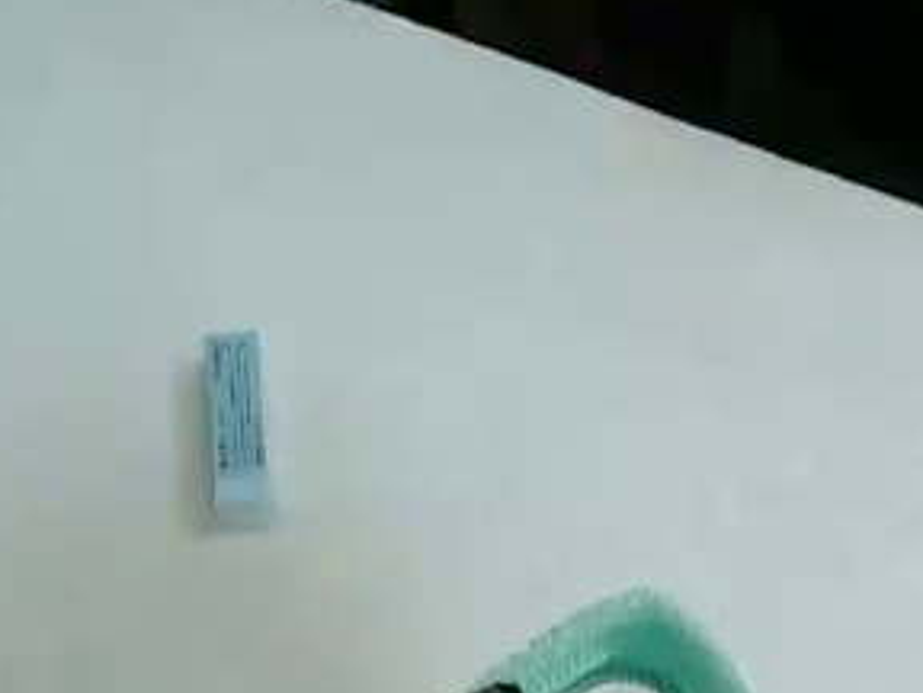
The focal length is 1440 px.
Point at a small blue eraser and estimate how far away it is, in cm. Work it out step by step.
Pixel: (245, 498)
Edges: (232, 335), (245, 524)
Size in pixels = √((245 - 232)² + (524 - 335)²) = 189 px
Real size ≈ 5.8 cm
Distance from the camera = focal length · real size / size in pixels = 1440 · 5.8 / 189 = 44.2 cm
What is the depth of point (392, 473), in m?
0.42
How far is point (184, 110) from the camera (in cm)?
48.6
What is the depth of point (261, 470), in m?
0.41
